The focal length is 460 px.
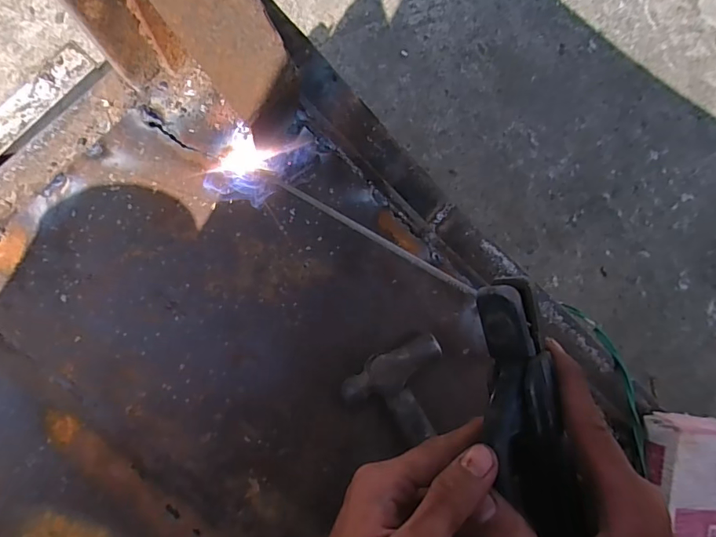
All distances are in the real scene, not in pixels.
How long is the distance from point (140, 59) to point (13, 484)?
339mm

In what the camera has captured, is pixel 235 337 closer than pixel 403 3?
Yes

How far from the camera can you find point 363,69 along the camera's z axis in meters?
1.645

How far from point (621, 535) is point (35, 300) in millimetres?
411

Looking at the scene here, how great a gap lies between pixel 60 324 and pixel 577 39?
7.301ft

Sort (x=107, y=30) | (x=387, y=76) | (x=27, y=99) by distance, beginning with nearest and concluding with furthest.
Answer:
1. (x=107, y=30)
2. (x=27, y=99)
3. (x=387, y=76)

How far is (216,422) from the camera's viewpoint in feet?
1.245

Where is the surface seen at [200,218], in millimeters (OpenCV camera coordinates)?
(-130, -41, 378)

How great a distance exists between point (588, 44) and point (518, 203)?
2.663 ft

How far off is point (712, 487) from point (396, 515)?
384 mm

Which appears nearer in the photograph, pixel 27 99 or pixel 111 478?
pixel 111 478

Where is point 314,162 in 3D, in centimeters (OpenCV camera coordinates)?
(-3.7, -9.1, 39.3)

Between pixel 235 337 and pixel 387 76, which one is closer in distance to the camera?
pixel 235 337

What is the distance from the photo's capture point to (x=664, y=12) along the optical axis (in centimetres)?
211.1

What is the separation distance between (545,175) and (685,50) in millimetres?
1049

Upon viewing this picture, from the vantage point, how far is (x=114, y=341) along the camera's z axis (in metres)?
0.369

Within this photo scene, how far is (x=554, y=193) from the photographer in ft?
6.035

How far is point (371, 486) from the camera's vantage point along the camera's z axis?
22.5cm

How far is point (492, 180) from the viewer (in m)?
1.767

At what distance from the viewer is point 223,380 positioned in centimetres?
38.0

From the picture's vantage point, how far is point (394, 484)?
0.227 m

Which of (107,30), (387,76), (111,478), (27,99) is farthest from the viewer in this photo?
(387,76)

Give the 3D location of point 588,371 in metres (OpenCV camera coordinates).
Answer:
(0.234, 0.104, 0.465)
